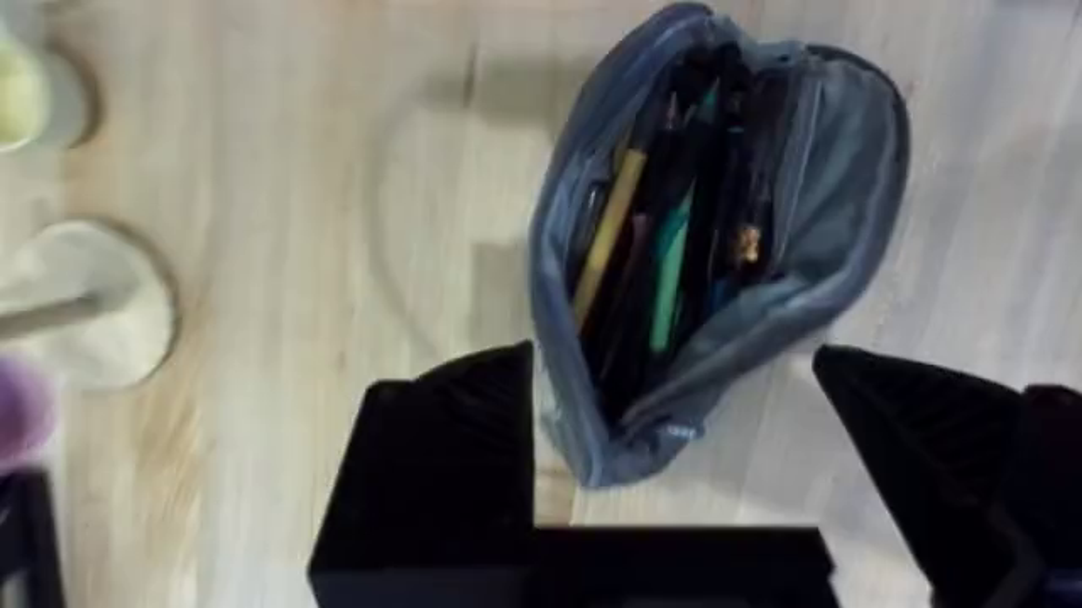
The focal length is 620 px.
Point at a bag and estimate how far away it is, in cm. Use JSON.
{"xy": [719, 238], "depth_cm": 28.5}
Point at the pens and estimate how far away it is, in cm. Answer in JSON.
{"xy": [651, 254], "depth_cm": 28.3}
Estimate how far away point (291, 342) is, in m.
0.356
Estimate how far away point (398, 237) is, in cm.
33.6
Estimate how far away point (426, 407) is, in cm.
15.4
